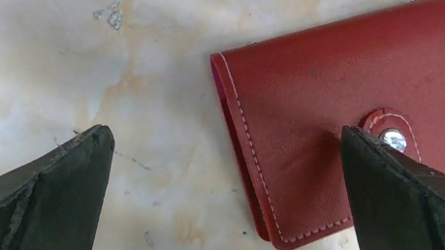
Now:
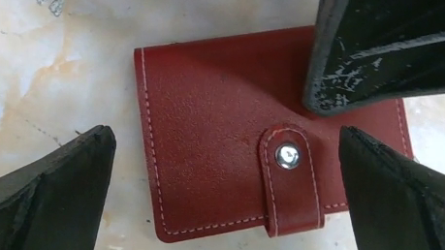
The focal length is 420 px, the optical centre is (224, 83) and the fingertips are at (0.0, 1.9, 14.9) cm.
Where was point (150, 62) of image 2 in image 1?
[231, 66]
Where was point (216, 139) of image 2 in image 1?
[317, 135]
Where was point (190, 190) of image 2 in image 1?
[301, 192]
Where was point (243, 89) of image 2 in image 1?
[333, 82]
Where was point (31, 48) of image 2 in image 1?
[94, 67]
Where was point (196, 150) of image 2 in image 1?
[299, 150]
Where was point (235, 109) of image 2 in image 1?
[330, 103]
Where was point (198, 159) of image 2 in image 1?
[303, 159]
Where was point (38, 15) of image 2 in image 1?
[97, 30]
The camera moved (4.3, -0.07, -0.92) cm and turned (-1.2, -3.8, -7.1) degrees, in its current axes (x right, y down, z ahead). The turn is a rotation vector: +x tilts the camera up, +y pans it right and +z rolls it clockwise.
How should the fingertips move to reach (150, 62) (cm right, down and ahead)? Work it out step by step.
Same point in image 1: (231, 66)
Lens distortion: small
Corrected for the turn = (231, 66) rotated by (1.2, 3.8, 7.1) degrees = (261, 60)
Shift in x = 261 − 150 = 111 px
Pixels from centre = 261 − 224 = 37 px
Depth = (focal length × move right − pixels from centre × move ahead) ÷ shift = (420 × 4.3 − 37 × (-0.92)) ÷ 111 = (1806 − (-34.04)) ÷ 111 = 1840.04 ÷ 111 = 16.6 cm
Right of the camera = (x − centre x) × depth ÷ focal length = (150 − 224) × 16.6 ÷ 420 = -2.9 cm
Down from the camera = (y − centre y) × depth ÷ focal length = (62 − 83) × 16.6 ÷ 420 = -0.8 cm
Offset = (right, down, depth) − fingertips = (-2.9, -0.8, 16.6) − (0.0, 1.9, 14.9) = (-2.9, -2.7, 1.7) cm
Is that point where the fingertips would close? no
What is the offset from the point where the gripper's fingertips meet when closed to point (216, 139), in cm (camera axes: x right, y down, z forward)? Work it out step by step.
Same point in image 1: (317, 135)
Lens distortion: small
Corrected for the turn = (317, 135) rotated by (1.2, 3.8, 7.1) degrees = (340, 140)
Shift in x = 340 − 216 = 124 px
Pixels from centre = 340 − 224 = 116 px
Depth = (focal length × move right − pixels from centre × move ahead) ÷ shift = (420 × 4.3 − 116 × (-0.92)) ÷ 124 = (1806 − (-106.72)) ÷ 124 = 1912.72 ÷ 124 = 15.4 cm
Right of the camera = (x − centre x) × depth ÷ focal length = (216 − 224) × 15.4 ÷ 420 = -0.3 cm
Down from the camera = (y − centre y) × depth ÷ focal length = (139 − 83) × 15.4 ÷ 420 = 2.1 cm
Offset = (right, down, depth) − fingertips = (-0.3, 2.1, 15.4) − (0.0, 1.9, 14.9) = (-0.3, 0.2, 0.5) cm
Is that point where the fingertips would close? yes
